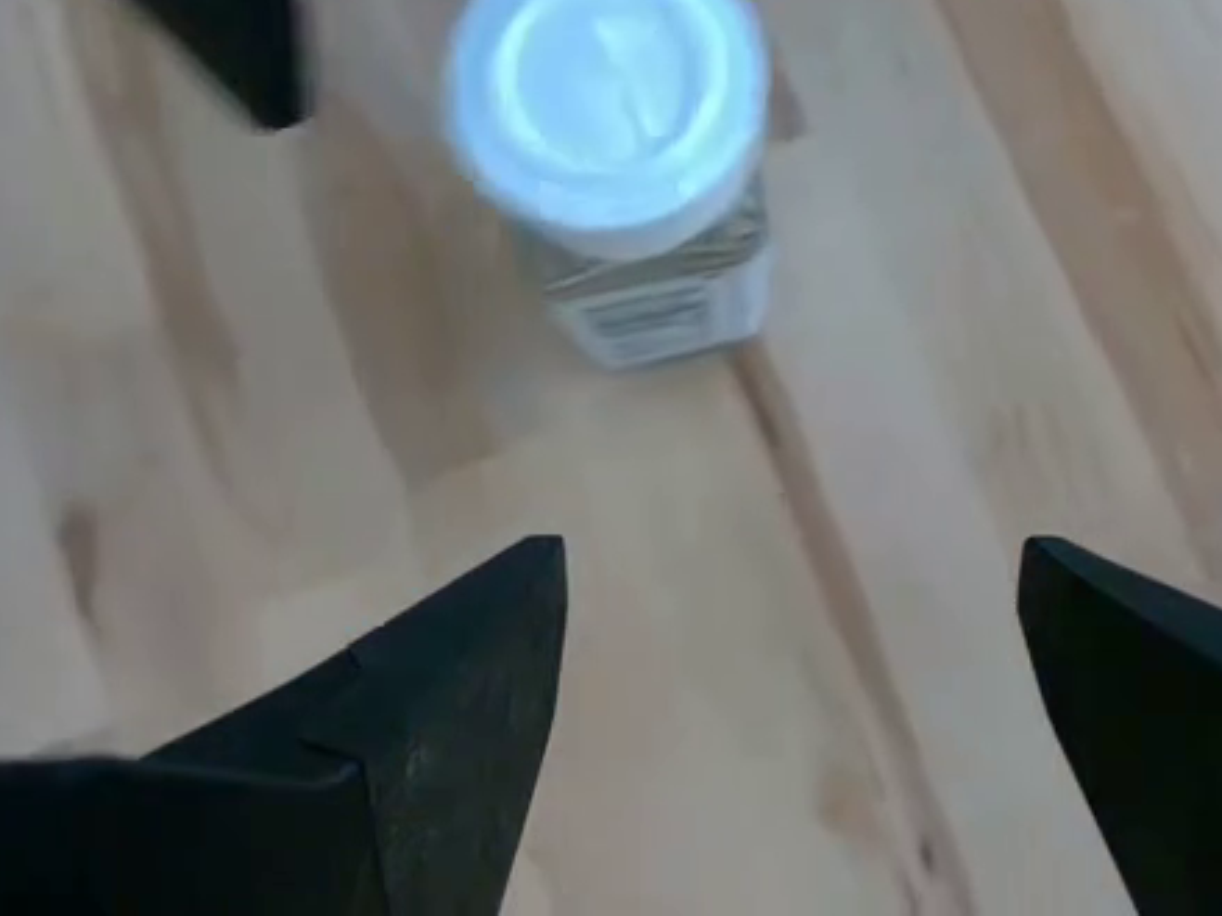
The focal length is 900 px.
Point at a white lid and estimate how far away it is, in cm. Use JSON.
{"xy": [605, 84], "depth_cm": 12.4}
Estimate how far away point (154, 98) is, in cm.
24.3
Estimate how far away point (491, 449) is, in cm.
22.7
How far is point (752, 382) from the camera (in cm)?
22.7
